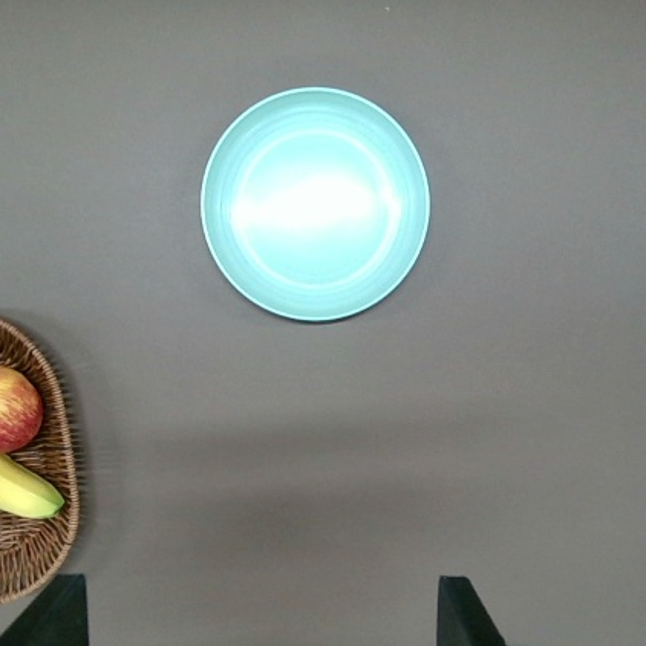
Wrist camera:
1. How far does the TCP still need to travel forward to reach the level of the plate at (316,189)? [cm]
37.8 cm.
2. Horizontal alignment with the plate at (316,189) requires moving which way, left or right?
Right.
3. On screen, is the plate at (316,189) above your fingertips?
Yes.
